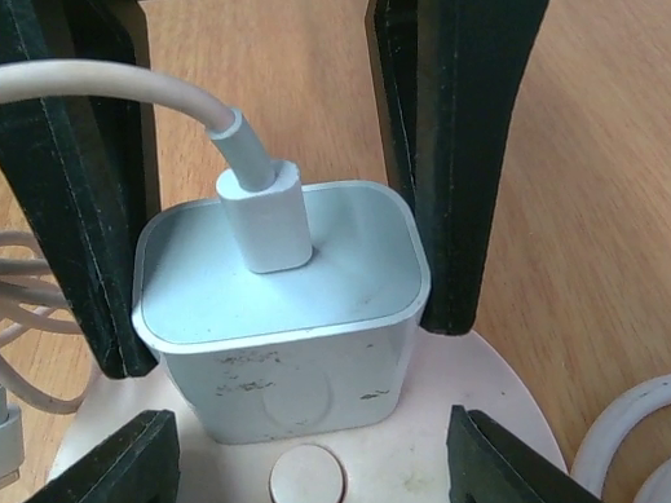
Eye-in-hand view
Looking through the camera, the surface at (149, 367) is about 74 mm away.
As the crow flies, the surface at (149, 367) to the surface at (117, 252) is 19 mm.
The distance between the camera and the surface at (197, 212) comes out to 79 mm.
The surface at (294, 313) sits 67 mm from the camera.
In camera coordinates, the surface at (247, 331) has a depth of 66 mm.
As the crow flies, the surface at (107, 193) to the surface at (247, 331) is 26 mm.
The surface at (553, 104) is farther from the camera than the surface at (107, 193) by 153 mm.
